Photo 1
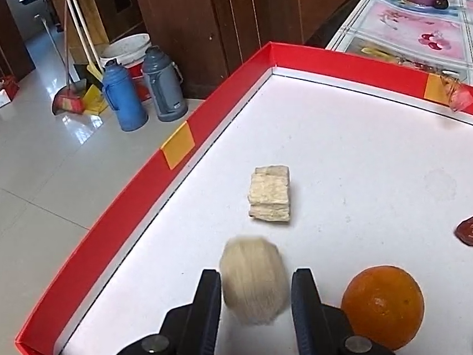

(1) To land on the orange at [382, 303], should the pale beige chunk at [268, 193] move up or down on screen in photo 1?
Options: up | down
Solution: down
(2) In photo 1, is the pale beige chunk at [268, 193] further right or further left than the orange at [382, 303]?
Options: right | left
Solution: left
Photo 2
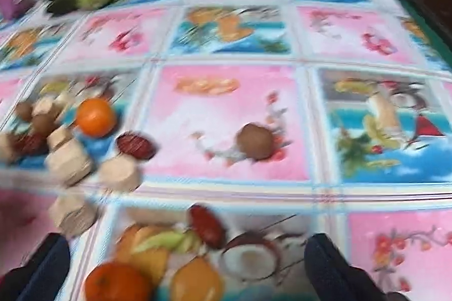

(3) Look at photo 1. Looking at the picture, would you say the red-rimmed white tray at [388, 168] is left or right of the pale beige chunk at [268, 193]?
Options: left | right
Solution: right
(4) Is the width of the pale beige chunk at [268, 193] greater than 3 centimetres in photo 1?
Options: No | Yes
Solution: No
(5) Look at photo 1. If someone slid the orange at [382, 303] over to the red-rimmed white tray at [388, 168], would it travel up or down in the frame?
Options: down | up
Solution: up
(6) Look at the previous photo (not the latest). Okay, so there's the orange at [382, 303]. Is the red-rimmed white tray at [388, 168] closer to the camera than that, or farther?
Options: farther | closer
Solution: farther
